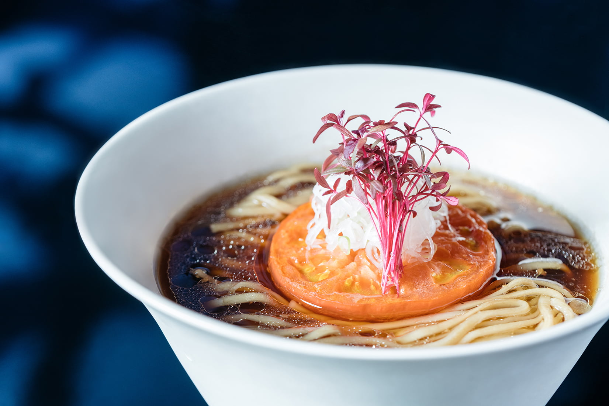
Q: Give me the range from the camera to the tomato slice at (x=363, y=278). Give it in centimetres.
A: That's 29cm.
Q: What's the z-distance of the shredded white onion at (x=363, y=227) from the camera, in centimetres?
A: The shredded white onion at (x=363, y=227) sits about 30cm away.
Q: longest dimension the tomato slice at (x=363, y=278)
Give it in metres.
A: Roughly 0.07m.
